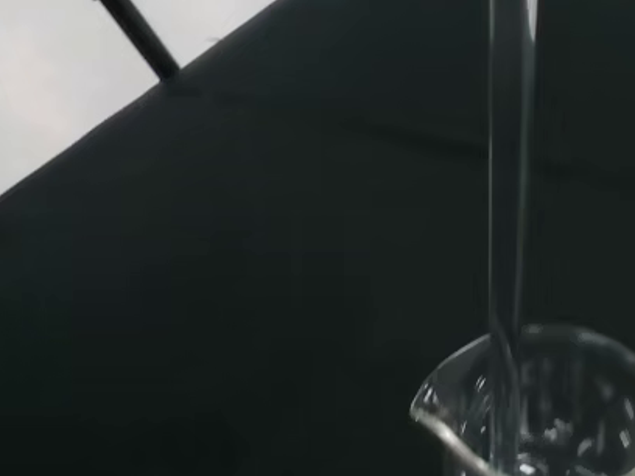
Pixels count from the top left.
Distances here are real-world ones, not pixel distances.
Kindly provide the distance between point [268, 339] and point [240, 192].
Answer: About 126 mm.
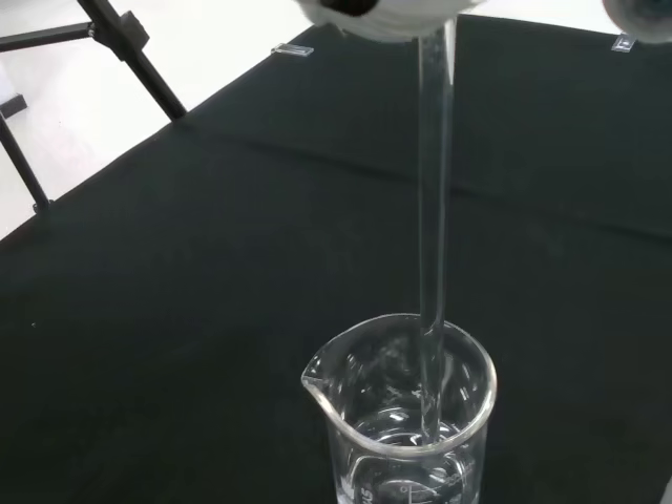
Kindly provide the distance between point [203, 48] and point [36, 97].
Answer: About 628 mm.
